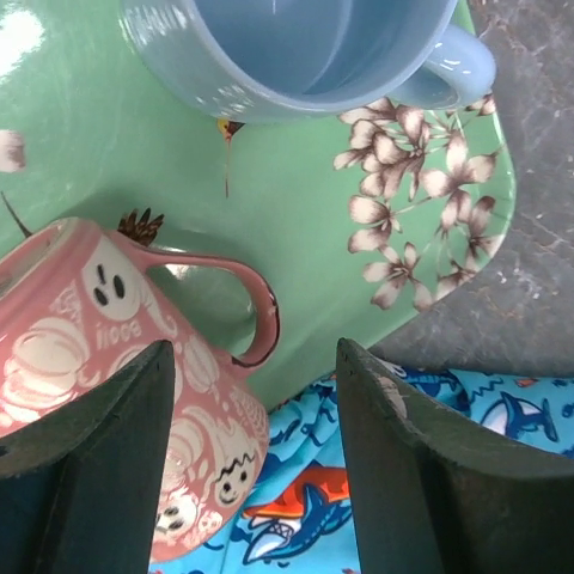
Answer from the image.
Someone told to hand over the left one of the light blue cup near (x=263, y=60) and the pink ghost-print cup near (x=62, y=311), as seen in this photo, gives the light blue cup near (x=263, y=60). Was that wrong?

yes

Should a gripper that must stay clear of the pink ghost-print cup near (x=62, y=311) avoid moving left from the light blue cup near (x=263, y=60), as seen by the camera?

yes

